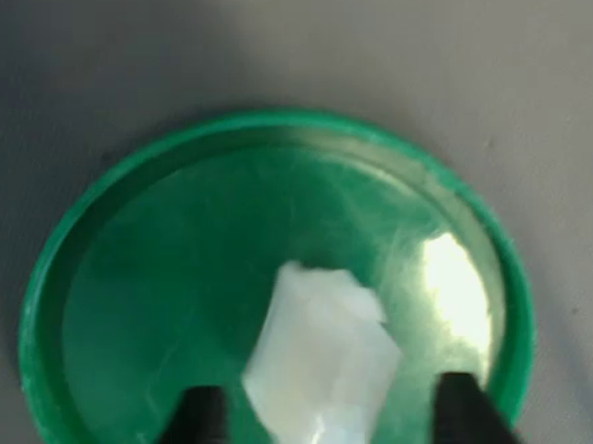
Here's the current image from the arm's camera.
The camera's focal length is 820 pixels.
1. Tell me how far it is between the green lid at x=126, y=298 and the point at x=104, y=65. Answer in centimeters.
Around 3.9 cm, point to point.
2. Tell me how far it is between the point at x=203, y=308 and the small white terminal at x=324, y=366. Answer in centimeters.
Around 2.9 cm, point to point.
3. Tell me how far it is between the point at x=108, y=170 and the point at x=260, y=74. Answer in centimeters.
Around 2.9 cm, point to point.
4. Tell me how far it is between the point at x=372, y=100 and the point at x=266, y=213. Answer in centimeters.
Around 2.5 cm, point to point.
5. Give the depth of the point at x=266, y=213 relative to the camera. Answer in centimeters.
I'd estimate 13.4 cm.
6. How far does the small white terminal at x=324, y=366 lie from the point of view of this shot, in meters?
0.120 m, roughly.
